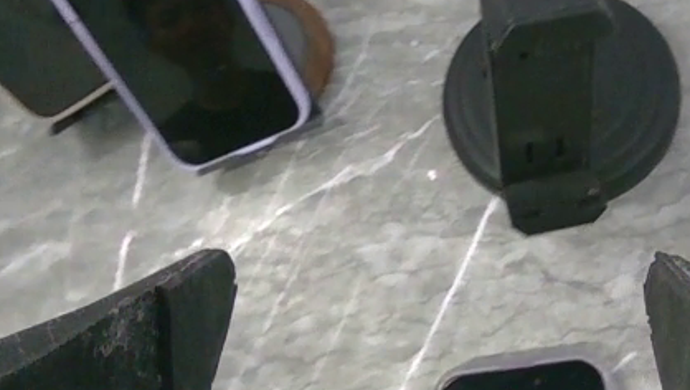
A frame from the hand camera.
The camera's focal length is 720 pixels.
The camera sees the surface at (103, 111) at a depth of 0.431 m.
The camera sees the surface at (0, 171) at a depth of 0.442 m.
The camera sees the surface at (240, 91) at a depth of 0.351 m.
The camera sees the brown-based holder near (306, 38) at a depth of 0.387 m.
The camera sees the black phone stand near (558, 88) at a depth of 0.180 m.
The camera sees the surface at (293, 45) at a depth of 0.384 m.
